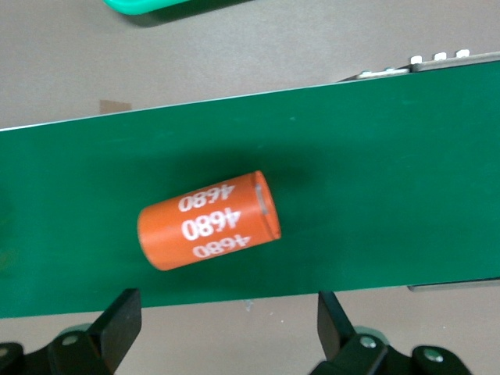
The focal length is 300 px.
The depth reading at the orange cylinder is 6.7 inches.
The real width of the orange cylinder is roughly 1.7 inches.
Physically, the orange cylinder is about 3.4 inches in length.
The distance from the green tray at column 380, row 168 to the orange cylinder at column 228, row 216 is 4.3 inches.
